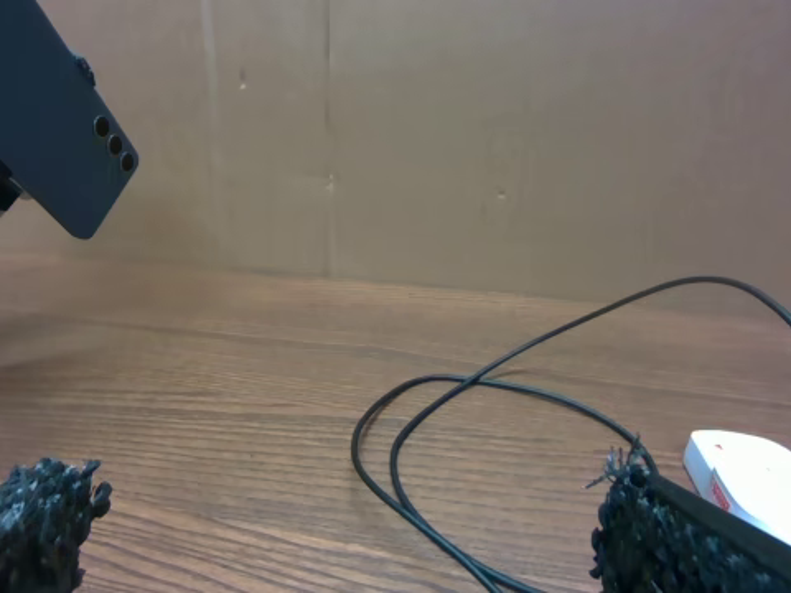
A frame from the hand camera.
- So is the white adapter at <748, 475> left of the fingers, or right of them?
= right
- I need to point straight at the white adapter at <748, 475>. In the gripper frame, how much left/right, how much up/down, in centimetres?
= right 21.6; down 13.8
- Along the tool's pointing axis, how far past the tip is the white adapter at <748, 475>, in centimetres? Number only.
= 15.1
